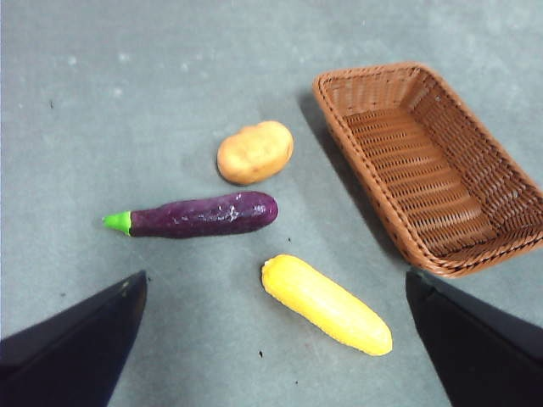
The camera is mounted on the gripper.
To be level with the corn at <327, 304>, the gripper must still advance 17.4 cm.
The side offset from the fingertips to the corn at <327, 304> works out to 4.4 cm right.
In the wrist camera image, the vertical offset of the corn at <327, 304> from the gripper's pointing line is 13.2 cm down.
